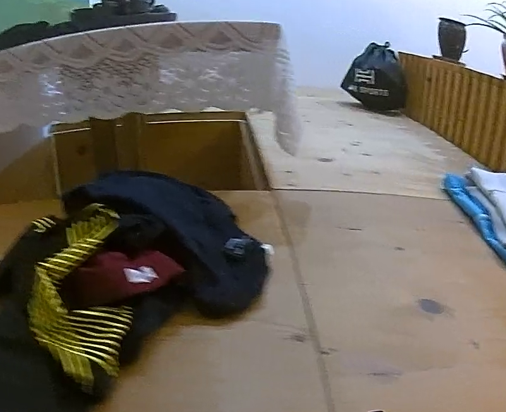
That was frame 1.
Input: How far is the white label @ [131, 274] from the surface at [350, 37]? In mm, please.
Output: My estimate is 1820 millimeters.
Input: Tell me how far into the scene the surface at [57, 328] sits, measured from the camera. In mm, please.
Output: 281 millimeters from the camera.
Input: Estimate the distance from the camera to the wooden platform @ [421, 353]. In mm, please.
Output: 349 millimeters from the camera.
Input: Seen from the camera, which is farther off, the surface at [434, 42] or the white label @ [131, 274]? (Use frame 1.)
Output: Farther: the surface at [434, 42]
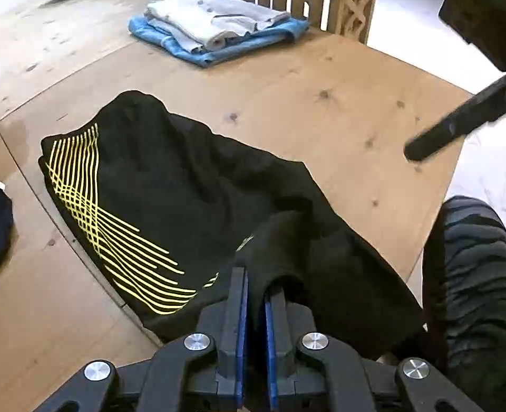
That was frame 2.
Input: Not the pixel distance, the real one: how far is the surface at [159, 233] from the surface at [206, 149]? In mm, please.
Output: Approximately 111 millimeters.
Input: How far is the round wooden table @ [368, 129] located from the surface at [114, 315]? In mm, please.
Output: 390 millimeters
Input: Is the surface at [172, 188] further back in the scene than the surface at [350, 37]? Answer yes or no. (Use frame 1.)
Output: No
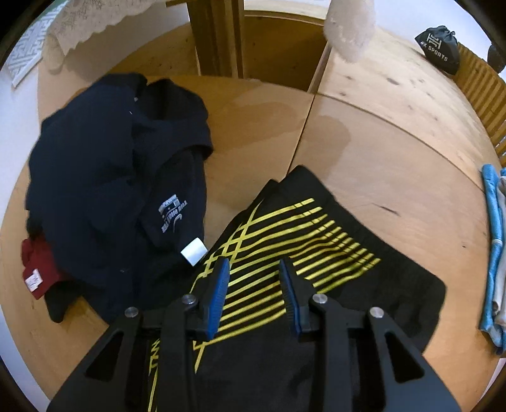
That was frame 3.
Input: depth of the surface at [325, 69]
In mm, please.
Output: Looks like 248 millimeters.
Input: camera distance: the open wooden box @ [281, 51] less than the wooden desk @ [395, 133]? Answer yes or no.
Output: No
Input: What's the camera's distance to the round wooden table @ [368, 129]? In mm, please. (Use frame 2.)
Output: Roughly 431 millimeters from the viewpoint.
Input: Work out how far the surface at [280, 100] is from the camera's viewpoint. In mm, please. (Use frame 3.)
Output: About 213 millimeters from the camera.
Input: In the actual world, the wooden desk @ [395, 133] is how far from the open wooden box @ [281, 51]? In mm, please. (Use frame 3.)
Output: It comes to 663 millimeters.
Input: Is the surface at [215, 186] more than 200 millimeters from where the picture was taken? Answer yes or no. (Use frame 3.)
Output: No
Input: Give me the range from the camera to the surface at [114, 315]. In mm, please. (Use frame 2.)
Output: 271 millimeters from the camera.
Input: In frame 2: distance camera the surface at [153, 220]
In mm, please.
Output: Close to 325 millimeters.
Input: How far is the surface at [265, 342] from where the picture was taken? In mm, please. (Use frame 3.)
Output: 117 millimeters.
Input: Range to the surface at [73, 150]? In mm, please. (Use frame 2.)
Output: 373 millimeters from the camera.
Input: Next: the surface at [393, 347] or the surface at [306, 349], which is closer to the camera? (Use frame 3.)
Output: That's the surface at [393, 347].
